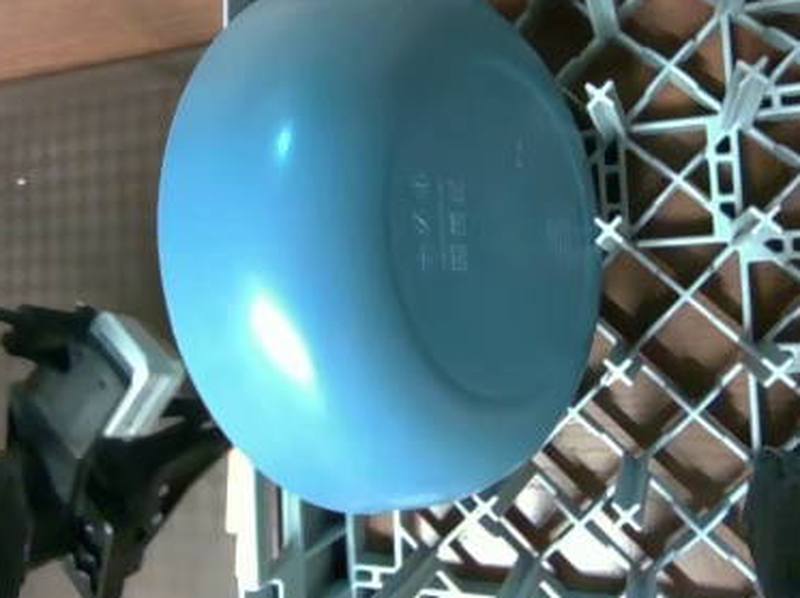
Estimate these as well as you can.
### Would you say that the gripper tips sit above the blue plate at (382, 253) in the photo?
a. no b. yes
a

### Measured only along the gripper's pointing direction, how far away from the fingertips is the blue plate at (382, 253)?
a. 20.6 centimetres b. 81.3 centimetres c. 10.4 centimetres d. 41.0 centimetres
c

